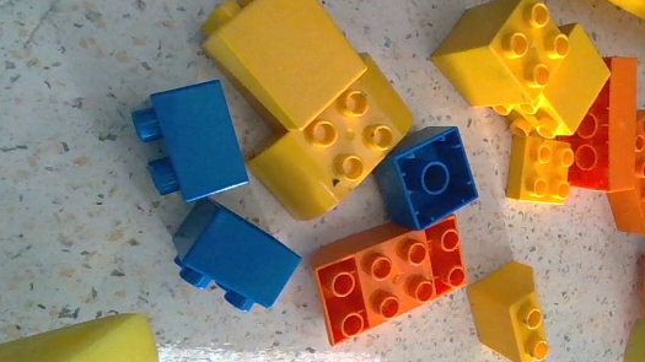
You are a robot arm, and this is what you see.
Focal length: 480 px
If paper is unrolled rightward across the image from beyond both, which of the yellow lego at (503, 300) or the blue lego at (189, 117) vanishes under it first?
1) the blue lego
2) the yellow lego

1) the blue lego

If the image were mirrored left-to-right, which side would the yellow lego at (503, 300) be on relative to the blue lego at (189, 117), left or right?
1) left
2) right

1) left

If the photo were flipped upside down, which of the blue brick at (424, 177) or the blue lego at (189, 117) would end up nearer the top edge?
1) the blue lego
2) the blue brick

2) the blue brick

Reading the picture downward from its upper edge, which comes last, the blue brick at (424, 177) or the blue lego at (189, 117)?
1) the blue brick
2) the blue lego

1) the blue brick

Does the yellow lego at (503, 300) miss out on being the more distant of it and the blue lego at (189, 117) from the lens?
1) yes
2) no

2) no

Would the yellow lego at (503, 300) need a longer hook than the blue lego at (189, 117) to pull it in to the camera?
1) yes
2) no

1) yes

